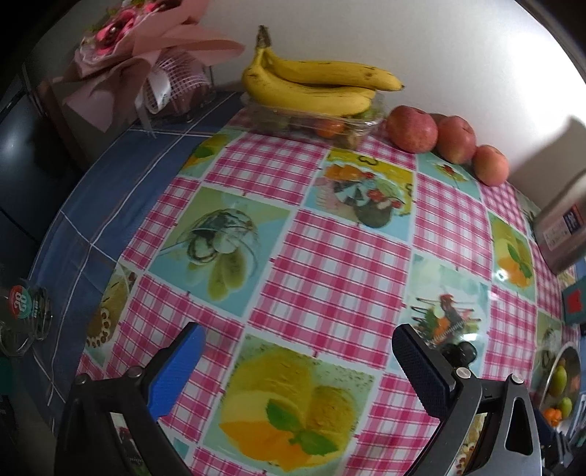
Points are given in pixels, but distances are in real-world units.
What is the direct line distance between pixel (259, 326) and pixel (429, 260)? Around 17.8 centimeters.
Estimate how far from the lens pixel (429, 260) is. Looks like 20.5 centimeters.
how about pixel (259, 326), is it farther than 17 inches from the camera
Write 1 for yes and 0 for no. 0
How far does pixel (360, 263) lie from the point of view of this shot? That's 20.3 centimeters.
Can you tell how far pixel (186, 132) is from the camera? Around 29.6 centimeters.
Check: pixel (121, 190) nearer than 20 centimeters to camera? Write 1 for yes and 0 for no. 0
